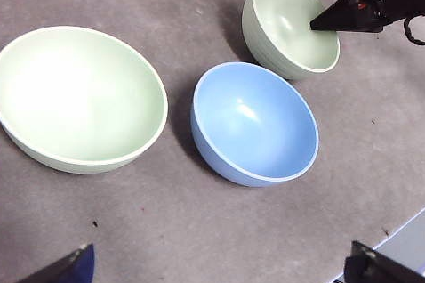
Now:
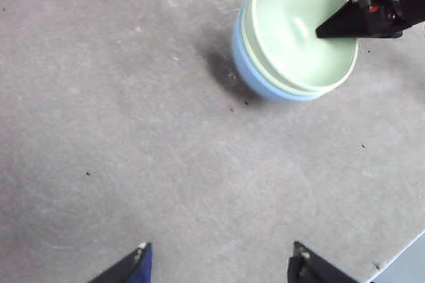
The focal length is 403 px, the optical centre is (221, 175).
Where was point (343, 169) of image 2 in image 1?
[355, 140]
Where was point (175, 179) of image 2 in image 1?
hidden
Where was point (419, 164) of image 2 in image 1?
[422, 145]
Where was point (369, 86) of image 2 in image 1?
[378, 69]
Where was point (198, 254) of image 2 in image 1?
[220, 199]
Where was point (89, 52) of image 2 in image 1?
out of view
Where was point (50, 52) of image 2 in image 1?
out of view
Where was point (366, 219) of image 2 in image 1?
[376, 188]
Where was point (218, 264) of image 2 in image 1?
[239, 211]
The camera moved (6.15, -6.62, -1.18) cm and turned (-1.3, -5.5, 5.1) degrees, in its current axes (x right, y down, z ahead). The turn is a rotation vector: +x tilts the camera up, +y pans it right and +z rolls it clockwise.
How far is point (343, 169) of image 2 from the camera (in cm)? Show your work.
Same point in image 1: (355, 140)
Lens distortion: small
Corrected for the turn = (355, 140) rotated by (1.3, 5.5, -5.1) degrees = (396, 115)
Shift in y = 115 - 169 = -54 px
Pixels from centre = 115 - 175 = -60 px
Depth = (focal length * move down - pixels from centre * move ahead) / shift = (403 * (-6.62) - (-60) * (-1.18)) / (-54) = (-2667.86 - 70.8) / (-54) = -2738.66 / (-54) = 50.7 cm
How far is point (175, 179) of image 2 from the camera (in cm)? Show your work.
Same point in image 1: hidden, so can't triangulate
Depth by eye: about 43.8 cm
